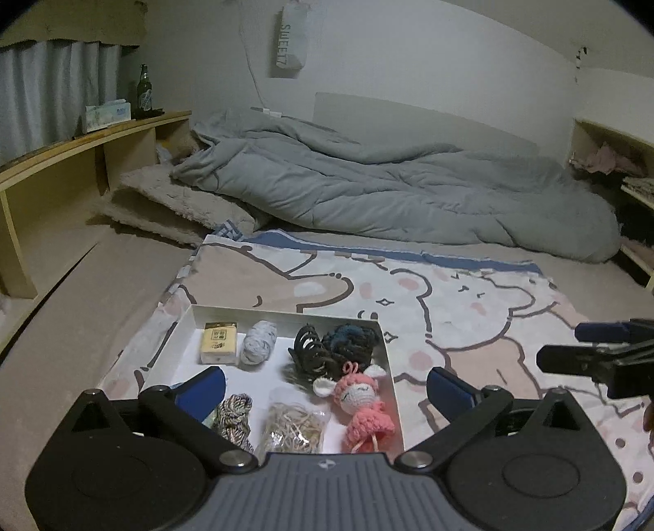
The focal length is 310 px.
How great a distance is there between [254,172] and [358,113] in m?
0.686

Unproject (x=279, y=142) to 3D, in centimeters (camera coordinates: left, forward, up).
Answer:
(15.9, 96.9, 41.6)

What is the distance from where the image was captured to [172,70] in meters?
1.065

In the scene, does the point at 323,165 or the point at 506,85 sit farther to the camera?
the point at 506,85

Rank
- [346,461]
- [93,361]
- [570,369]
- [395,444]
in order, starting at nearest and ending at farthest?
1. [346,461]
2. [570,369]
3. [395,444]
4. [93,361]

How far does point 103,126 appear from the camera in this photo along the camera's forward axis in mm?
749

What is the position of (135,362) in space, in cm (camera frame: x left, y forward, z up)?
(28.6, 37.5, -13.6)

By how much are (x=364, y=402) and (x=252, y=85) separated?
1.313m

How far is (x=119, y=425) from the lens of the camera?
61 mm

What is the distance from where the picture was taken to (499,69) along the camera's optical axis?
108.5cm

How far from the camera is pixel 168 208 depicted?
74.5 cm

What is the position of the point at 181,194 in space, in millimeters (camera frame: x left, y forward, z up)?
(378, 728, 195)

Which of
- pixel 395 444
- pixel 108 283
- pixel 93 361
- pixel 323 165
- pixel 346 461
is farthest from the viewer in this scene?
pixel 323 165

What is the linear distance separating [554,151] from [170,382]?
1.907m

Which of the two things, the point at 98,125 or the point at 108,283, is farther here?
the point at 98,125

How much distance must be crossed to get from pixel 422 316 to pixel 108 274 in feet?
2.298

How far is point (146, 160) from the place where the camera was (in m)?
0.962

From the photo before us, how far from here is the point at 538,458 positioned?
0.047 m

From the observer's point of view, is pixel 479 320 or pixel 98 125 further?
pixel 98 125

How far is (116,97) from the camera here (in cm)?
98.1

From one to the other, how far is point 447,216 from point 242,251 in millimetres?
629

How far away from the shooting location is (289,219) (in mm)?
862

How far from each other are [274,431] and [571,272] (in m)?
1.074
